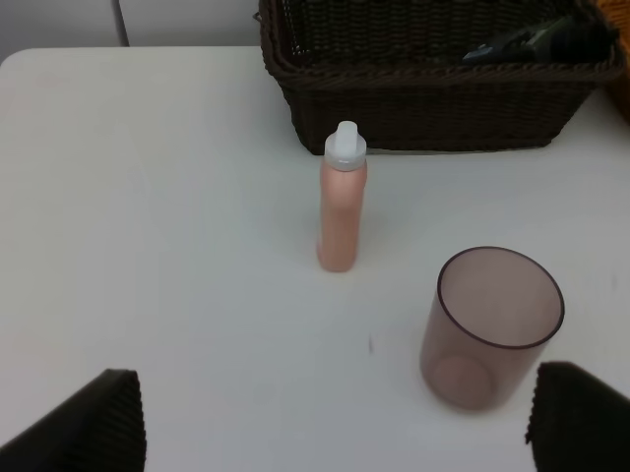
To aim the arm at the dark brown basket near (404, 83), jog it 6.5 cm to the right and 0.6 cm up.
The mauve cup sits 29.1 cm from the gripper's fingertips.
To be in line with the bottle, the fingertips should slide 1.5 cm to the right.
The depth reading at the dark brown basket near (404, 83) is 47.1 cm.
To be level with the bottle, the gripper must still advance 28.2 cm.
